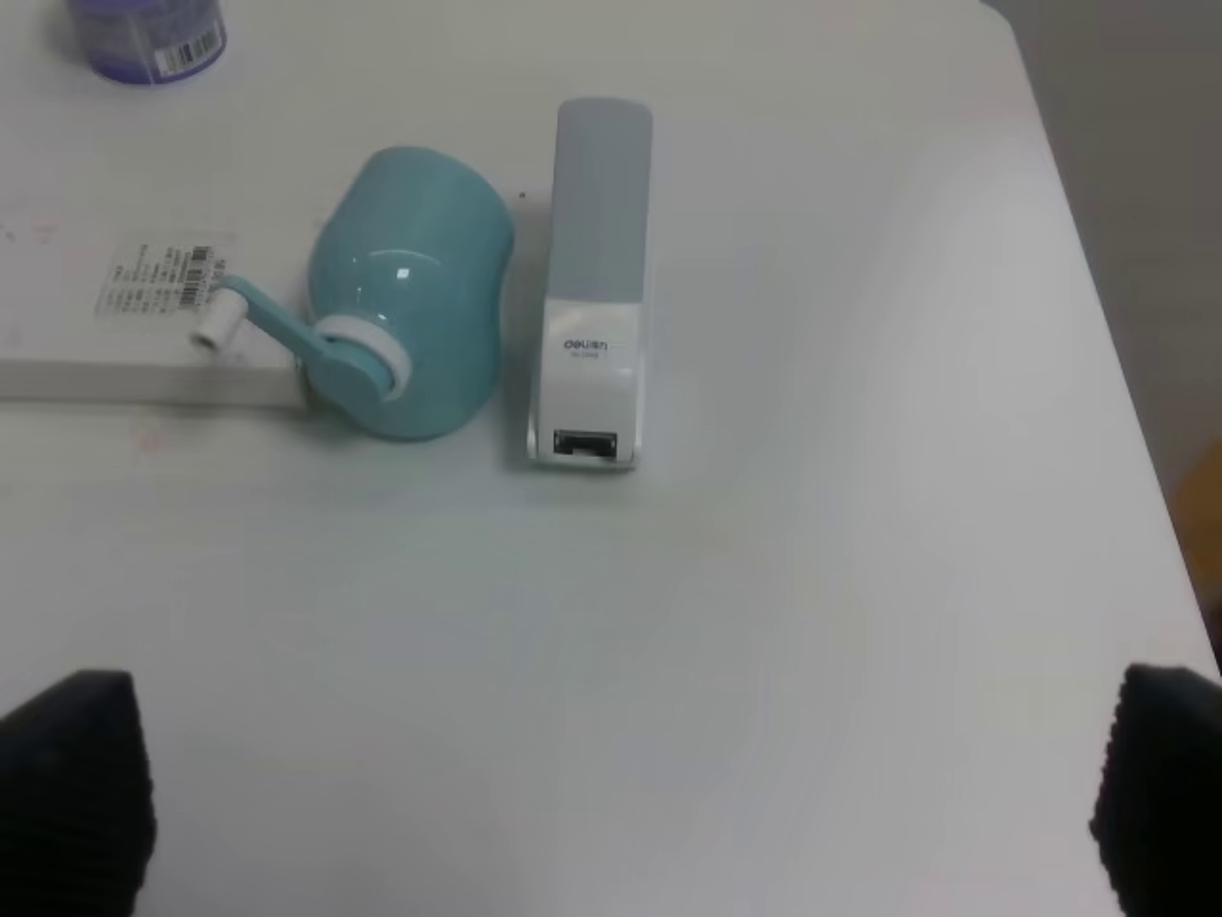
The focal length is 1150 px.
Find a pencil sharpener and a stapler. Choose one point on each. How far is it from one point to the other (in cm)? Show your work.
Pencil sharpener: pixel (411, 291), depth ≈ 38.7 cm
Stapler: pixel (594, 281), depth ≈ 40.8 cm
Gap in the image plane ≈ 6.2 cm
Depth gap = 40.8 - 38.7 = 2.1 cm
Total distance = √(gap in the image plane² + depth gap²) = √(6.2² + 2.1²) = 6.5 cm
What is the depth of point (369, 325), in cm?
38.1
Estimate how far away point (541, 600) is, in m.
0.41
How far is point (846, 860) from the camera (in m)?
0.36
